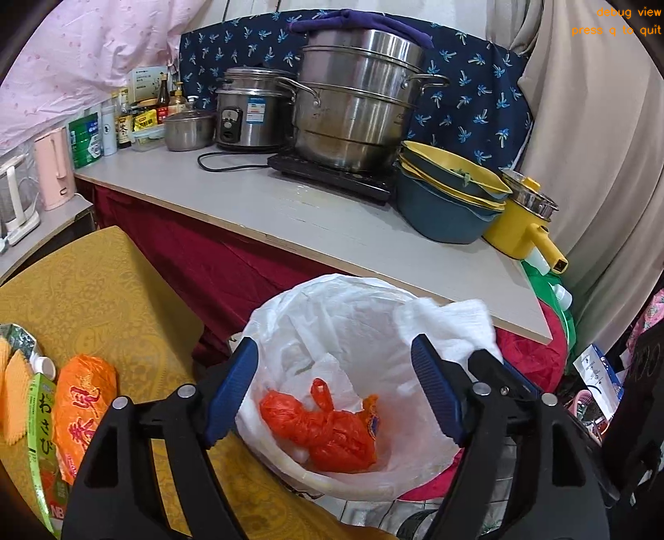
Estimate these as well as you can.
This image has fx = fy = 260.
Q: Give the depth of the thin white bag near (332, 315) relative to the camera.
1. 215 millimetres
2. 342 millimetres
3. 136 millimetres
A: 2
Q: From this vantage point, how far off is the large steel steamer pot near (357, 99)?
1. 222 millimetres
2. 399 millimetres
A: 2
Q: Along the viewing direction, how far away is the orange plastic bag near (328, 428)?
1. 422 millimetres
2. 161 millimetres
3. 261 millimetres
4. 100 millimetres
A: 3
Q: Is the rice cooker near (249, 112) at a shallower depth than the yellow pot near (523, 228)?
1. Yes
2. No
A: 2
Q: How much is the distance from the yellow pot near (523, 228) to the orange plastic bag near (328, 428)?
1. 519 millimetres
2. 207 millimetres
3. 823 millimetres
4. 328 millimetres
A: 1
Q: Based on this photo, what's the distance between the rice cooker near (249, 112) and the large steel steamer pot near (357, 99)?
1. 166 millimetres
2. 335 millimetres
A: 2
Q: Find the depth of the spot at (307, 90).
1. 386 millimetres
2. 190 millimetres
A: 1
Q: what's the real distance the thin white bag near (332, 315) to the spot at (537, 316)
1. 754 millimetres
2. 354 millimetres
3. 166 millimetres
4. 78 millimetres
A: 2
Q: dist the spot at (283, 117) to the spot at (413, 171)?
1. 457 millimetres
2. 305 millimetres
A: 1
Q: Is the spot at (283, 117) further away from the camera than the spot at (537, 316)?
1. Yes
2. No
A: 1
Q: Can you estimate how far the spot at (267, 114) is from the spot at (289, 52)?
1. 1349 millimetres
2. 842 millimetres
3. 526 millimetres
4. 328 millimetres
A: 4
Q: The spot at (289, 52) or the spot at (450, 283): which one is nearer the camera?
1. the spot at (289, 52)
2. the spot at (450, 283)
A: 2
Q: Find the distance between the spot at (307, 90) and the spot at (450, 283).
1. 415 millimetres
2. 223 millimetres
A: 1
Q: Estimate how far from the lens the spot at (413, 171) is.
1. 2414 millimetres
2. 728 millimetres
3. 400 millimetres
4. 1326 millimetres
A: 3
